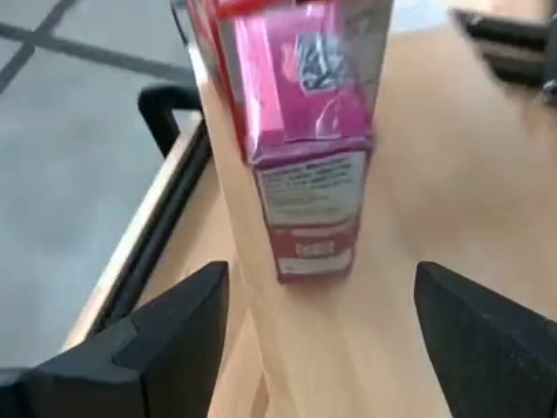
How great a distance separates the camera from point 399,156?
27.7cm

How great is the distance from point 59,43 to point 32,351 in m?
1.21

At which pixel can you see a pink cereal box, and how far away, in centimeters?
(306,147), 13.9 centimeters

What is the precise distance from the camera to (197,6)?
0.22 m

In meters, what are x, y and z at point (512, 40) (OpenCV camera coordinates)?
(0.260, -0.188, 0.485)

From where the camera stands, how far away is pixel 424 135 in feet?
0.92

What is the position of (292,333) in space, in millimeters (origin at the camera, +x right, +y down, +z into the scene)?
(7, 65, 234)

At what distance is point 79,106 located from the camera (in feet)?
5.35

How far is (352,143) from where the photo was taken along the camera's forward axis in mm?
138

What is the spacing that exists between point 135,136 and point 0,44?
0.81 metres

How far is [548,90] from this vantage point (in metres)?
0.45

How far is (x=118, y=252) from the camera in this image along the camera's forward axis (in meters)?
0.41

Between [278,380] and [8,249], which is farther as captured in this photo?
[8,249]

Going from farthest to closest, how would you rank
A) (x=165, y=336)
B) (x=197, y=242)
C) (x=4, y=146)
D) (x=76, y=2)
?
1. (x=76, y=2)
2. (x=4, y=146)
3. (x=197, y=242)
4. (x=165, y=336)

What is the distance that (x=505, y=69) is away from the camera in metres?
0.47

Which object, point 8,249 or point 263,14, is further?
point 8,249

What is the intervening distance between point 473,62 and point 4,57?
6.515 feet

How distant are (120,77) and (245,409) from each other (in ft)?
5.18
